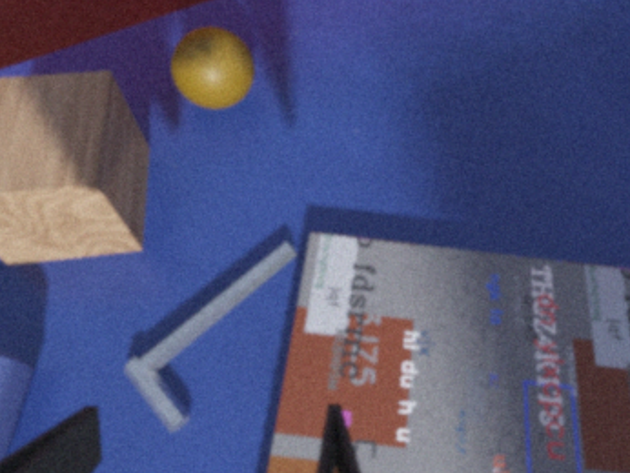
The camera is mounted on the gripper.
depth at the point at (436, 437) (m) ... 0.20
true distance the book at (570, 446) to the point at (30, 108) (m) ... 0.24
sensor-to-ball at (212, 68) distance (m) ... 0.25
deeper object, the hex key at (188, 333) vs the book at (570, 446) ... hex key
